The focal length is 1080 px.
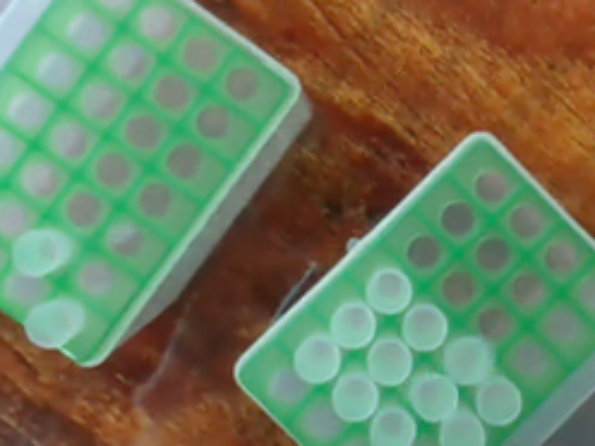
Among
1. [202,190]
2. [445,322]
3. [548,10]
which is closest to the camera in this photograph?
[445,322]

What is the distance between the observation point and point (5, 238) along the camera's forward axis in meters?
0.382

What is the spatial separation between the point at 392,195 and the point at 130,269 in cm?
16.0

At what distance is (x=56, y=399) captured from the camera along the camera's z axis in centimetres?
52.2

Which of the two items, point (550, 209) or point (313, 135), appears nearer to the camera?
point (550, 209)

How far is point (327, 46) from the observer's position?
0.502 meters

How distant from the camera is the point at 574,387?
14.57 inches

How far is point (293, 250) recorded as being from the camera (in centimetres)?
50.9

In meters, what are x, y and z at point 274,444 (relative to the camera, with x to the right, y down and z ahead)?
(-0.010, 0.103, 0.515)

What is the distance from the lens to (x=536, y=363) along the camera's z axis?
37.0 cm

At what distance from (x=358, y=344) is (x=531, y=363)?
0.062 m

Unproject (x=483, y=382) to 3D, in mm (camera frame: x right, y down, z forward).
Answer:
(62, 53, 359)

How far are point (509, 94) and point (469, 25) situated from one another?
0.038 metres

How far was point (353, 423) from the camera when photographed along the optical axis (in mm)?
365

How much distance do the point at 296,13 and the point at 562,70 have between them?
12.7 centimetres

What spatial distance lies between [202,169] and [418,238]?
0.256 feet

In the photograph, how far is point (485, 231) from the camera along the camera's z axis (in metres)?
0.370

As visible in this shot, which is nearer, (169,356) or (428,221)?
(428,221)

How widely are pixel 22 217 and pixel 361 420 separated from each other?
0.435 feet

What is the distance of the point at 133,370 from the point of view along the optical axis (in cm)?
51.8

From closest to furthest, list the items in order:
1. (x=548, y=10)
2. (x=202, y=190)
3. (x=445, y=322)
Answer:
1. (x=445, y=322)
2. (x=202, y=190)
3. (x=548, y=10)

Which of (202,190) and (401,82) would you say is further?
(401,82)

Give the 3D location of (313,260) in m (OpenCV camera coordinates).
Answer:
(0.007, 0.017, 0.509)
